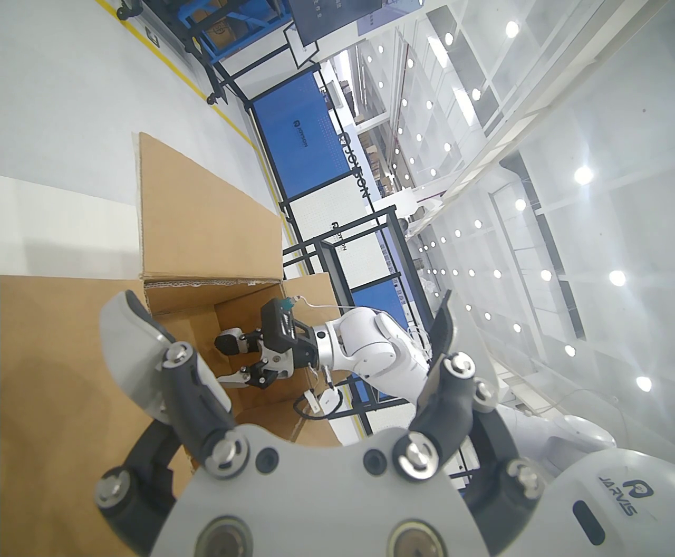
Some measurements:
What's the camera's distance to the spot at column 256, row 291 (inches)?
The camera sees the spot at column 256, row 291 at a depth of 18 in.

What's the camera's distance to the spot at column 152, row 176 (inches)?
The camera sees the spot at column 152, row 176 at a depth of 8 in.

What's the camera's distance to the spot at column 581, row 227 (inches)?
The camera sees the spot at column 581, row 227 at a depth of 138 in.

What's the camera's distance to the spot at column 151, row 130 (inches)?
The camera sees the spot at column 151, row 130 at a depth of 55 in.

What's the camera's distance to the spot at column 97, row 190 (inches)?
The camera sees the spot at column 97, row 190 at a depth of 38 in.

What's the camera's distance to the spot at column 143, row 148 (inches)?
The camera sees the spot at column 143, row 148 at a depth of 7 in.

